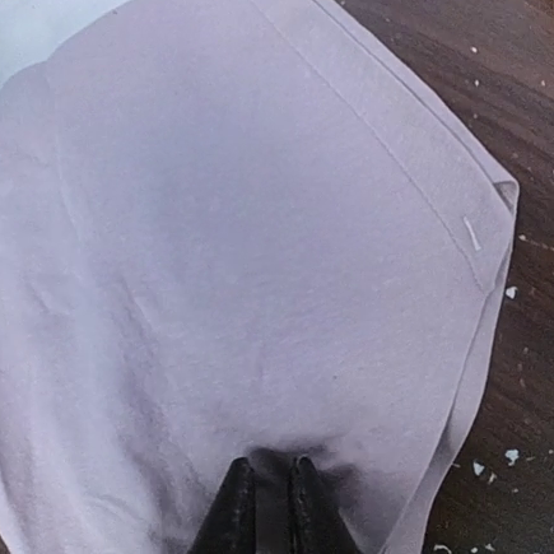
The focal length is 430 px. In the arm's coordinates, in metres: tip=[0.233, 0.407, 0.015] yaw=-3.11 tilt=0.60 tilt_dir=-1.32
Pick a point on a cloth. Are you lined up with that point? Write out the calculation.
Cloth: at (209, 238)
Spot straight below the gripper: (272, 474)
Gap right in the picture ≈ -0.014 m
Gap up in the picture ≈ 0.057 m
Picture right, in the arm's axes = (cos(yaw), sin(yaw)) = (cos(-3.11), sin(-3.11)) = (-1.000, -0.032)
Picture up, in the arm's axes = (-sin(yaw), cos(yaw)) = (0.032, -1.000)
Move = gap right * picture right + gap up * picture up = -0.014 * (-1.000, -0.032) + 0.057 * (0.032, -1.000) = (0.016, -0.057) m
Target = tip + move = (0.233, 0.407) + (0.016, -0.057) = (0.249, 0.350) m
Distance to move = sqrt(0.016^2 + (-0.057)^2) = 0.059 m
Lined up (within 0.02 m)? 0.059 >= 0.02, so no
